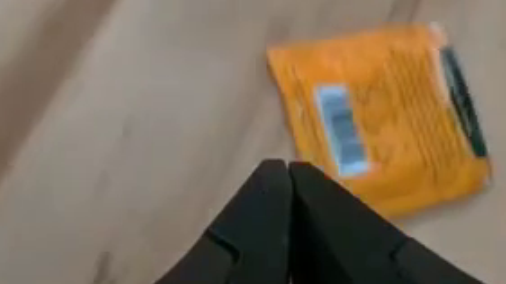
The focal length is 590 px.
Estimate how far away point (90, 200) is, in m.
0.17
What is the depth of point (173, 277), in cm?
6.4
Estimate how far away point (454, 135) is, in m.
0.21
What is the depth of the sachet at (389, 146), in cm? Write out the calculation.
True size ≈ 6.8 cm
Edges: (353, 33), (411, 214)
Size in pixels = √((411 - 353)² + (214 - 33)²) = 190 px
Distance from the camera = focal length × true size / size in pixels = 590 × 6.8 / 190 = 21.1 cm
